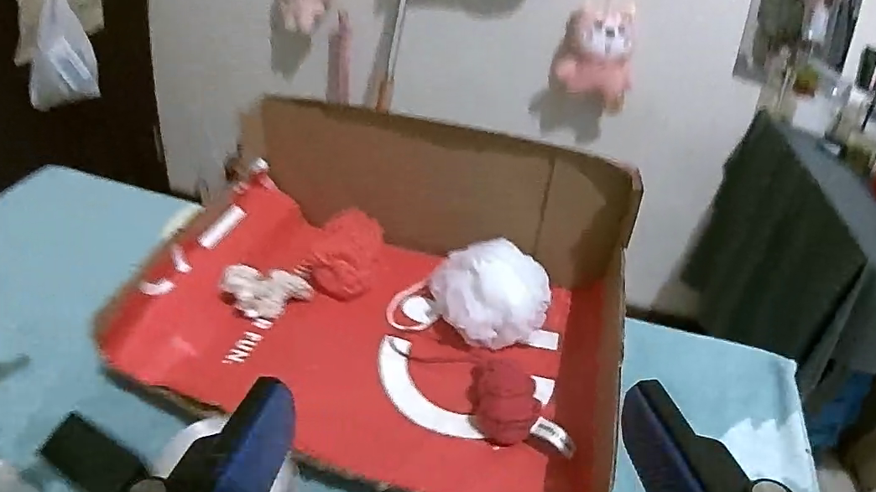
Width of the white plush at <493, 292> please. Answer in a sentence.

The physical width of the white plush at <493, 292> comes out to 3.7 in.

